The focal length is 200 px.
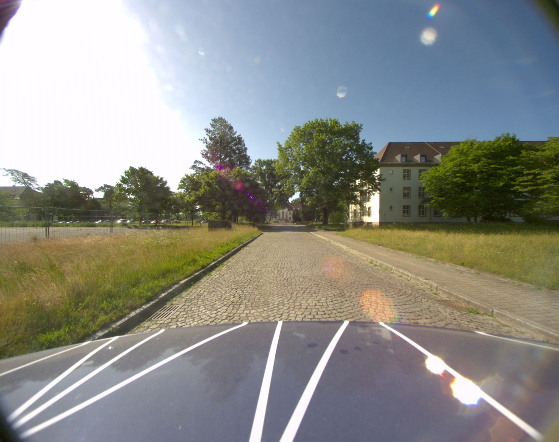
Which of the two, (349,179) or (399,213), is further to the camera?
(399,213)

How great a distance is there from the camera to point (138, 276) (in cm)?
437

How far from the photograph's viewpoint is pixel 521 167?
22836mm

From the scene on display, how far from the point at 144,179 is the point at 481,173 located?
56.0m

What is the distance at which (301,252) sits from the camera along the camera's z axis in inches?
397

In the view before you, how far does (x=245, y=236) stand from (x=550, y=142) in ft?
114

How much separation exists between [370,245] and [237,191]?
27984 mm

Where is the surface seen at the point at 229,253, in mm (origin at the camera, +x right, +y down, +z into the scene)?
(-2465, 1466, 9445)

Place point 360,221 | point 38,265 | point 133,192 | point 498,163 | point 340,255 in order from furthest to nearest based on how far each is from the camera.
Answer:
point 360,221
point 133,192
point 498,163
point 340,255
point 38,265

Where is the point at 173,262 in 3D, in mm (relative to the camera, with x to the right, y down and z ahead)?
(-3413, 1261, 6267)

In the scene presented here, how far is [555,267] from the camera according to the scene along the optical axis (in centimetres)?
500

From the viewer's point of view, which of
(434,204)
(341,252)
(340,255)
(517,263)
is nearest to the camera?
(517,263)

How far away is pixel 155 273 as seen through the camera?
197 inches

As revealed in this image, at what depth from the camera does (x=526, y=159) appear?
26.4m

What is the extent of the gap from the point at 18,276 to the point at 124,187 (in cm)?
3906

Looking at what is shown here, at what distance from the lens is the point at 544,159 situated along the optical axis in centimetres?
2226

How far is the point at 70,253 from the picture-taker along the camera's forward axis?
6176mm

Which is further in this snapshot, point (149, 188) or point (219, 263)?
point (149, 188)

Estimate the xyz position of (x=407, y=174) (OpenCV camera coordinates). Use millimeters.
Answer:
(24324, -9238, 37527)

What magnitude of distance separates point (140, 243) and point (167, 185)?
36.8 metres

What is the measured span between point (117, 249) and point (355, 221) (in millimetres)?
50839

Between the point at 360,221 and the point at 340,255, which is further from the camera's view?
the point at 360,221

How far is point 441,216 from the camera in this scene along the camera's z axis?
3752 centimetres
